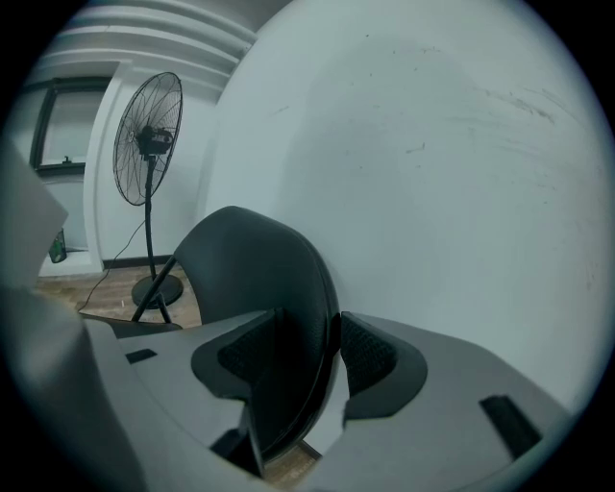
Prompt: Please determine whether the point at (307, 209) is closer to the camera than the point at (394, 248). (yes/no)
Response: No.

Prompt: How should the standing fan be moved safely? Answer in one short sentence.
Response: Switch it off and hold it by the pole, keeping its cord clear.

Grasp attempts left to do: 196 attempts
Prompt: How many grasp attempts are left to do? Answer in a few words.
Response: 196 attempts

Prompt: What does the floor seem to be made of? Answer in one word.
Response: Wood

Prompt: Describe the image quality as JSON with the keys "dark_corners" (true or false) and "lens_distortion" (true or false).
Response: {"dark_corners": true, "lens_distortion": true}

